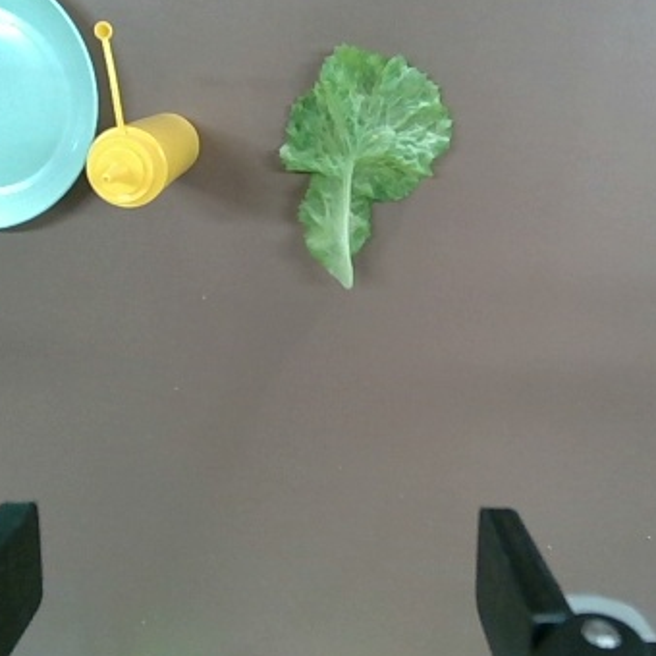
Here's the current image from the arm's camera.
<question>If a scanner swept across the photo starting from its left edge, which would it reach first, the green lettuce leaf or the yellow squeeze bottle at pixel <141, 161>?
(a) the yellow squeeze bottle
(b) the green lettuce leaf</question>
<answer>(a)</answer>
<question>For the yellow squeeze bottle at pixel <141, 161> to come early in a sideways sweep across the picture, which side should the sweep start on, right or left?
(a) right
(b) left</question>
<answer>(b)</answer>
